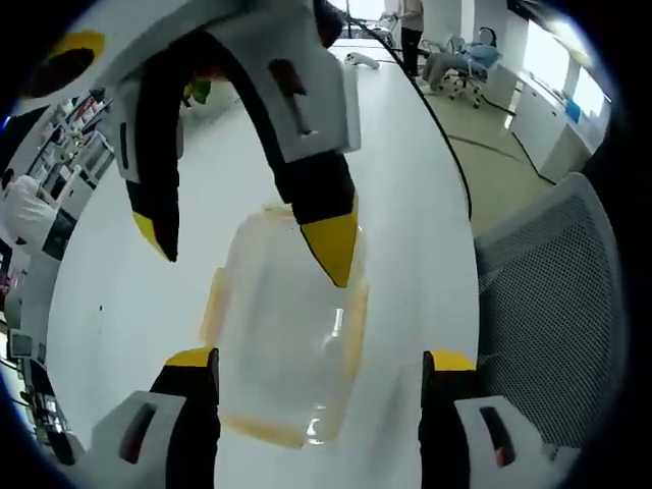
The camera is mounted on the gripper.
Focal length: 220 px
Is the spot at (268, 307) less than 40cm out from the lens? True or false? True
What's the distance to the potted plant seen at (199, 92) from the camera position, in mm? 347mm
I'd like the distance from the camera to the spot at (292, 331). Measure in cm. 20.5cm
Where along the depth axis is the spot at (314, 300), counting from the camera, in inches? 8.5in
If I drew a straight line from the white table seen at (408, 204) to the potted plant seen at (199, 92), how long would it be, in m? 0.528m
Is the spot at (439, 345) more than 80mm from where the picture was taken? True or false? True
